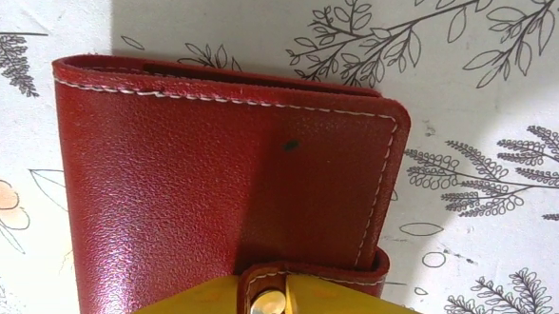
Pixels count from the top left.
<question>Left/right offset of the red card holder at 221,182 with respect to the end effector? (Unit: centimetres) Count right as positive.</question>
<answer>-1.0</answer>
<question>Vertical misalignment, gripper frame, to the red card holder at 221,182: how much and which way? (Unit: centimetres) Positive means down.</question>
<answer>-3.2</answer>
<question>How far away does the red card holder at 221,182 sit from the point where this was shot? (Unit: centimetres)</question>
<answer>7.9</answer>
